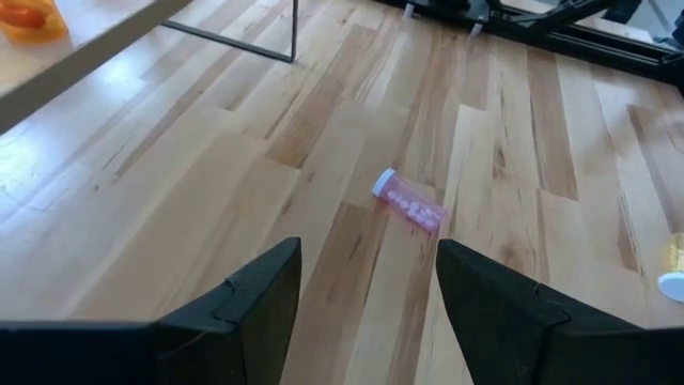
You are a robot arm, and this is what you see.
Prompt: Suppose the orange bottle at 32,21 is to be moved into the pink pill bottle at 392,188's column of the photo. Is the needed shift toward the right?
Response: Yes.

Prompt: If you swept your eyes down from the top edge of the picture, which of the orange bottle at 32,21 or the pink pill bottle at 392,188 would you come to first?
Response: The orange bottle.

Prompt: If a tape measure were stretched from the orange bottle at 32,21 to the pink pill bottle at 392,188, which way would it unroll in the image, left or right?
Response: Right.

